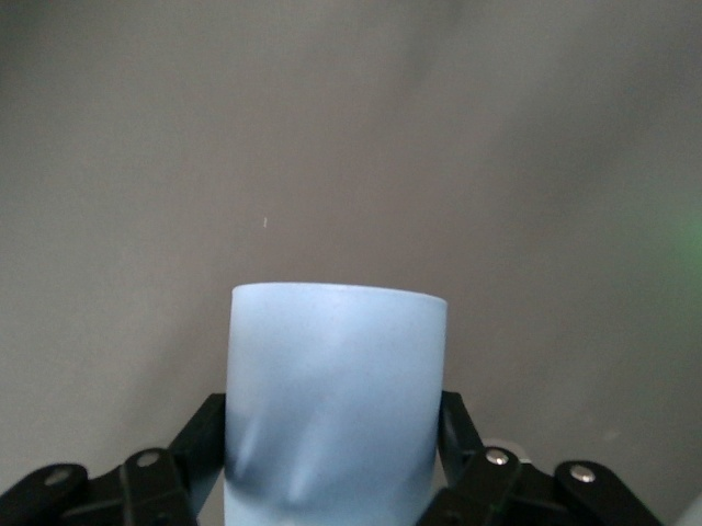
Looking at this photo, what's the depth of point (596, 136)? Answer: 46.3 cm
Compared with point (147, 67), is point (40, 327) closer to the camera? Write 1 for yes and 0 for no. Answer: 0
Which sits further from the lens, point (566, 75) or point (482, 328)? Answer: point (482, 328)
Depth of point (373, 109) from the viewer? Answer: 45.5 cm
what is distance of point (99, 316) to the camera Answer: 50.8 cm
